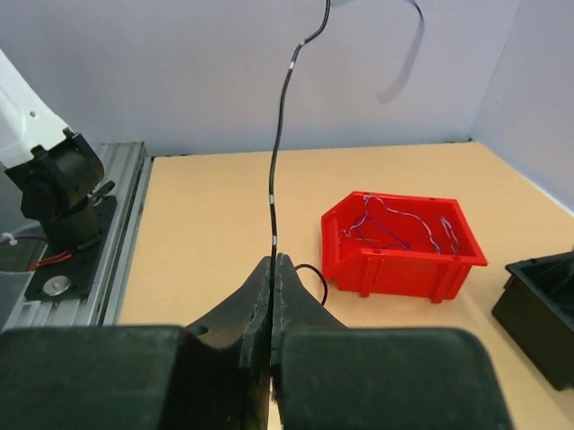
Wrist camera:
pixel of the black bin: (538, 305)
